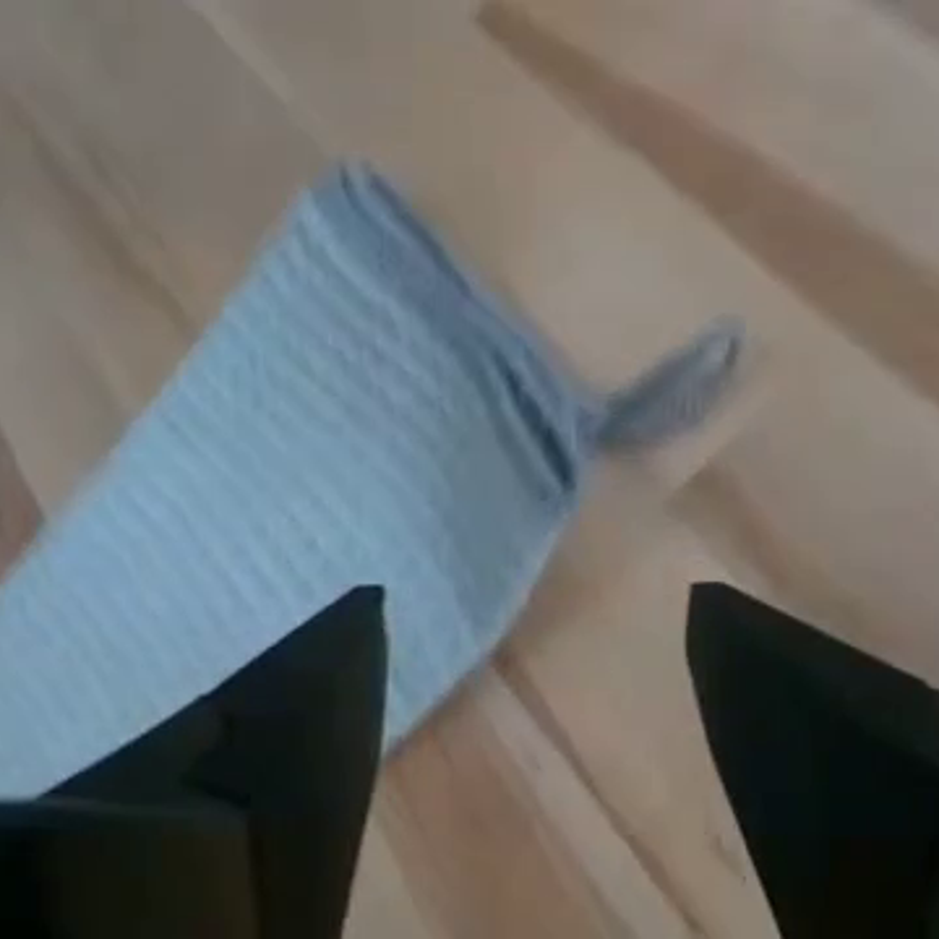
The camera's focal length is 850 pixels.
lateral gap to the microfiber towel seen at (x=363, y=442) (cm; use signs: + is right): -3.5
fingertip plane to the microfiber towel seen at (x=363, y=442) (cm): 8.1
